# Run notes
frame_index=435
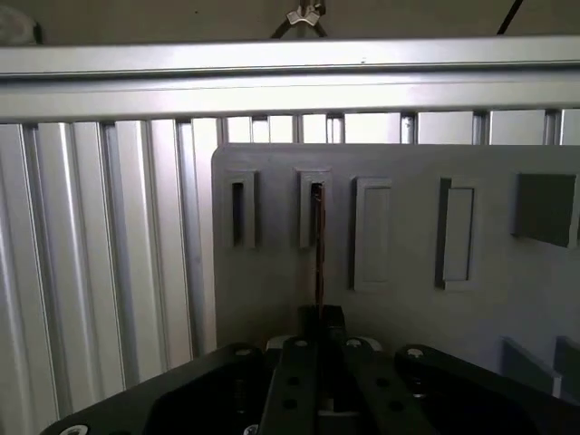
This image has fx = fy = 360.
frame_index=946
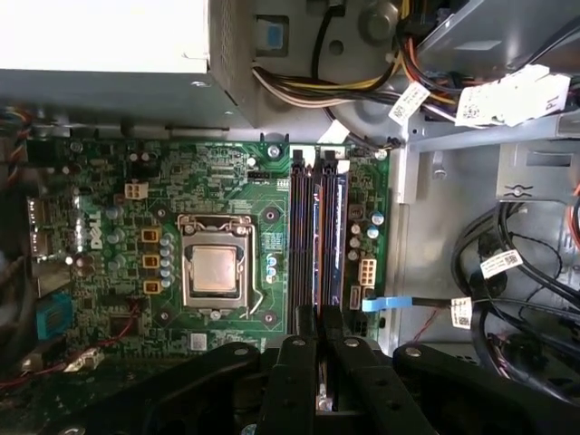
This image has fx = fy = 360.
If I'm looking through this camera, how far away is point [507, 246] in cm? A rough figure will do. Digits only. 24
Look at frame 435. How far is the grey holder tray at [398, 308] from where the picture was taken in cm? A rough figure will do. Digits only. 19
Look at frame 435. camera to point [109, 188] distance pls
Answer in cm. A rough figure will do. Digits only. 19
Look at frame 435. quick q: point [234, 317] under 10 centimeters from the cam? No
